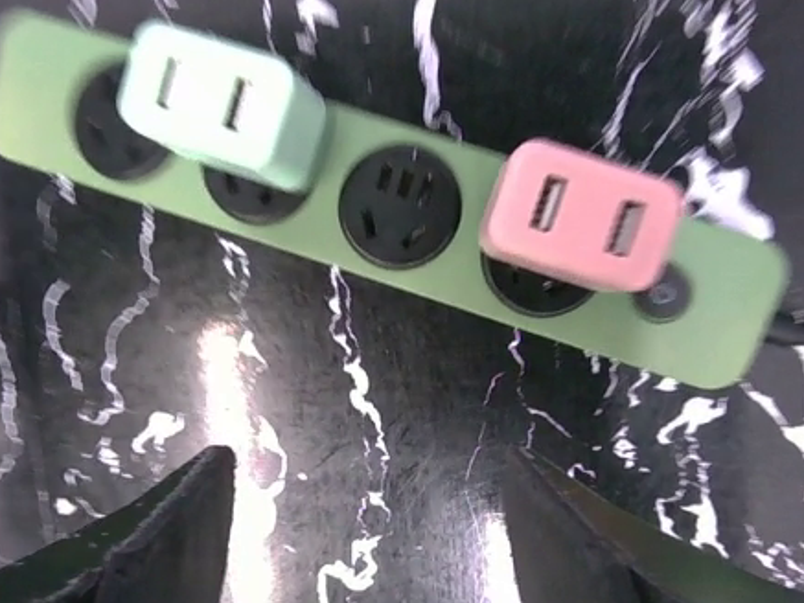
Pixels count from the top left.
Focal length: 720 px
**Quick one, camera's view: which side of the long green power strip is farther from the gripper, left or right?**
left

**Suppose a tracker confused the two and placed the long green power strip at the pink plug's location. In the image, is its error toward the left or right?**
right

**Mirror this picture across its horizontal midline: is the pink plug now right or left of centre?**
right

